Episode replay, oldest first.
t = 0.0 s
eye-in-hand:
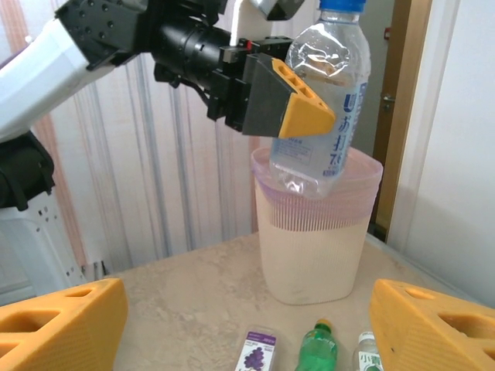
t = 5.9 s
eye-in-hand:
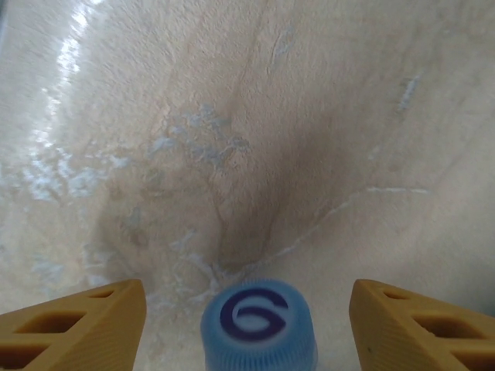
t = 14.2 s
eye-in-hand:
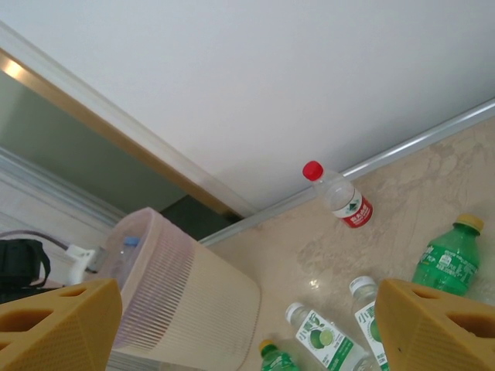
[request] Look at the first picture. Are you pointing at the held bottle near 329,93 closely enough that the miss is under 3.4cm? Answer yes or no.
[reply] No.
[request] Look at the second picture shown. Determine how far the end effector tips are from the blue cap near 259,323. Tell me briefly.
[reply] 1.2cm, roughly.
